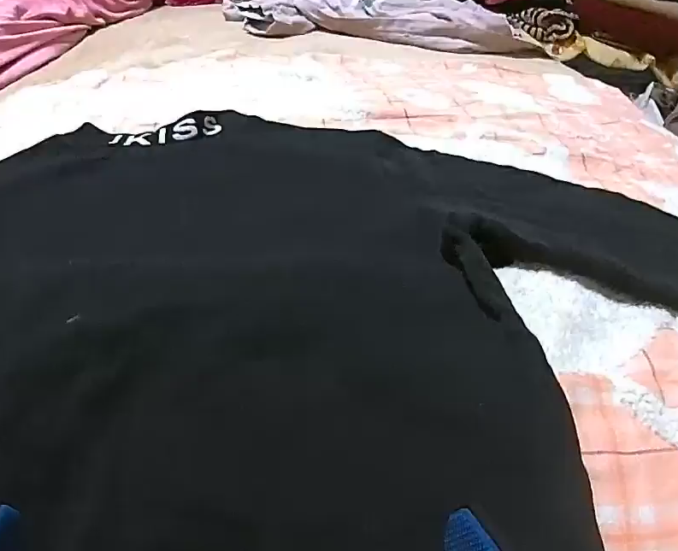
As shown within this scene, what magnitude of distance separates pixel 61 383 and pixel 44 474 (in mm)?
43

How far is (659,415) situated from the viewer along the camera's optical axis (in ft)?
0.681

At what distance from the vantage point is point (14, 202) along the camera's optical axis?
1.027 feet

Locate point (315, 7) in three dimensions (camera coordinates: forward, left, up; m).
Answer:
(0.949, 0.023, 0.536)

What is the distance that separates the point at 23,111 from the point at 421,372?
0.636 meters

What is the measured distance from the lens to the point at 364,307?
0.240m

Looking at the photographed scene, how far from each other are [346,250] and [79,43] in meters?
1.176

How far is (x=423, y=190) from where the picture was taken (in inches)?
13.29

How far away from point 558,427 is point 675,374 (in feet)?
0.318

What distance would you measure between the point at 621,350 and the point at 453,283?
0.309ft

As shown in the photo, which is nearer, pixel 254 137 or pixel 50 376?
pixel 50 376

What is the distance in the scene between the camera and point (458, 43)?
2.839ft

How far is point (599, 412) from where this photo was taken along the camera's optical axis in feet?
0.683

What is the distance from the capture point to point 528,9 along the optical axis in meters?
1.471

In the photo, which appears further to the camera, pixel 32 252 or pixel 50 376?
pixel 32 252

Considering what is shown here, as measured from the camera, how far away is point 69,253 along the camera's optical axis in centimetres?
26.7

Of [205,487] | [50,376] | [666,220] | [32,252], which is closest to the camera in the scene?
[205,487]

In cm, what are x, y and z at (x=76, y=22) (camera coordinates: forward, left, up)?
(111.5, 62.3, 68.3)

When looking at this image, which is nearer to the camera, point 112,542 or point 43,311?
point 112,542

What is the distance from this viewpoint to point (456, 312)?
0.241 meters

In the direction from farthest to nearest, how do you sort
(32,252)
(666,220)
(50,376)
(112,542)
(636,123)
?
(636,123), (666,220), (32,252), (50,376), (112,542)

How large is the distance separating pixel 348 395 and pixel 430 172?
217 millimetres

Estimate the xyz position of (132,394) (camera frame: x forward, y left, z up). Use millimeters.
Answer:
(190, 81, -46)
